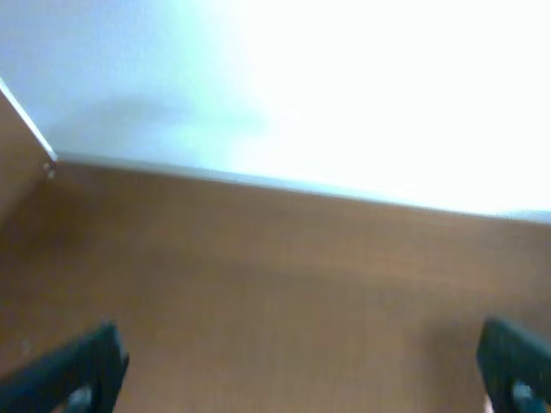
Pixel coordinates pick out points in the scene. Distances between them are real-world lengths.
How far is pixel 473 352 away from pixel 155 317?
16.17 inches

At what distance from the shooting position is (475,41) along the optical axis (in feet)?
1.233

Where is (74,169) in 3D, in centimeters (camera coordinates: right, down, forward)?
(-36.1, -6.7, 69.9)

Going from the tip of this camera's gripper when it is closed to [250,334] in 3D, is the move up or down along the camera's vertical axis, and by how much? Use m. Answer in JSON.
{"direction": "down", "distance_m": 0.130}

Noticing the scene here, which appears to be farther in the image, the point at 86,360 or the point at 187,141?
the point at 187,141

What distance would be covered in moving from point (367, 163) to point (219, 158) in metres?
0.239

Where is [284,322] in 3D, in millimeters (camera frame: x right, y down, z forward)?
(12, 152, 487)

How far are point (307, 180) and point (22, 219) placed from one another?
466mm

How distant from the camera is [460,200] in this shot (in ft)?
1.828

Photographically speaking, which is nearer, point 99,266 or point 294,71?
point 294,71

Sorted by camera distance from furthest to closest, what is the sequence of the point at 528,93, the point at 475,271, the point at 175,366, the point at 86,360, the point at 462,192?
the point at 462,192
the point at 475,271
the point at 175,366
the point at 528,93
the point at 86,360

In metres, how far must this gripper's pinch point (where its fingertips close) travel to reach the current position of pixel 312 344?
0.398

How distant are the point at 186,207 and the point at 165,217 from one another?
3.6 centimetres

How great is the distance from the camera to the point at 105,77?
545 millimetres

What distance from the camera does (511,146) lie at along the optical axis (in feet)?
1.508

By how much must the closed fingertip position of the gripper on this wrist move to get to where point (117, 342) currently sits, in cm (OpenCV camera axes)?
(-4.6, 0.0, 0.1)

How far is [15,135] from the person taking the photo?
644 mm

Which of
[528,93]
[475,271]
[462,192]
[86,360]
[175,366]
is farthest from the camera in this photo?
[462,192]

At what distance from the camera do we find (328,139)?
1.734 feet

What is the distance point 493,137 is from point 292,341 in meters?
0.367

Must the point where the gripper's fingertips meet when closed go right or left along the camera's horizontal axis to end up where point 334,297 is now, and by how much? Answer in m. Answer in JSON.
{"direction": "right", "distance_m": 0.074}

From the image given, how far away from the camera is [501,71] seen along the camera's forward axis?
0.391 m

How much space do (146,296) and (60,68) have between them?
34.6cm

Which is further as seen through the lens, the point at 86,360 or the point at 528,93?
the point at 528,93

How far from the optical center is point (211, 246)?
571mm

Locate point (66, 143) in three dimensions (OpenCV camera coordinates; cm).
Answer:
(-36.9, -11.1, 68.7)

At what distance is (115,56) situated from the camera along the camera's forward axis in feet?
1.682
